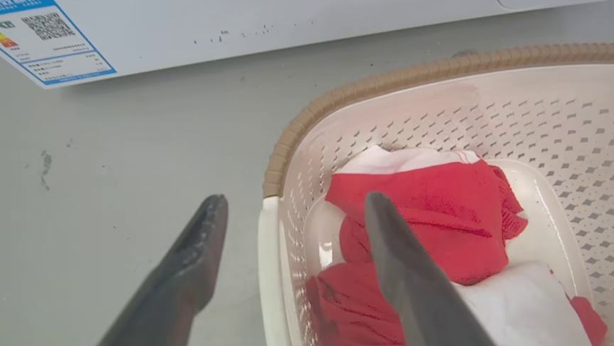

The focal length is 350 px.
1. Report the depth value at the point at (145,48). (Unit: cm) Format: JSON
{"value_cm": 33.5}
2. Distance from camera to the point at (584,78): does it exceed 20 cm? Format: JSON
{"value": true}
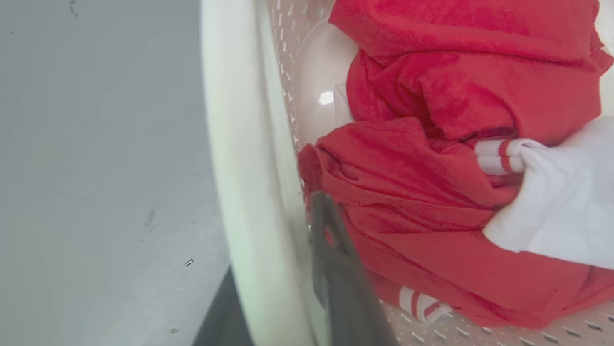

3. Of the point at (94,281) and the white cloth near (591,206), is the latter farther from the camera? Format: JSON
{"value": false}
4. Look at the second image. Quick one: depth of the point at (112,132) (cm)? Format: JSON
{"value_cm": 42.4}
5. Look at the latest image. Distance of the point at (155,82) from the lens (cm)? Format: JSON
{"value_cm": 43.4}
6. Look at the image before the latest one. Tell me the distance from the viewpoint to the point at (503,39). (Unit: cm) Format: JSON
{"value_cm": 41.2}
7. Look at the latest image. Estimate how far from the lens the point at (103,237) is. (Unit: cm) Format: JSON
{"value_cm": 41.1}
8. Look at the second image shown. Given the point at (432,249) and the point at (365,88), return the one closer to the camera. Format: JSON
{"value": "point at (432,249)"}
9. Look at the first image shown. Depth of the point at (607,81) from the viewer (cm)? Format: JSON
{"value_cm": 24.4}
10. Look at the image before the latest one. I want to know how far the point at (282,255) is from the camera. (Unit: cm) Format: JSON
{"value_cm": 19.2}
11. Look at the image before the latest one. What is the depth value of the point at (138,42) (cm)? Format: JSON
{"value_cm": 32.6}
